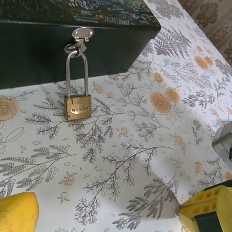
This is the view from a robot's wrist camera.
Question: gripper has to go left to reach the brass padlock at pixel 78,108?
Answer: yep

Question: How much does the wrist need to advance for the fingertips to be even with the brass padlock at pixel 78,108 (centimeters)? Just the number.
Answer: 14

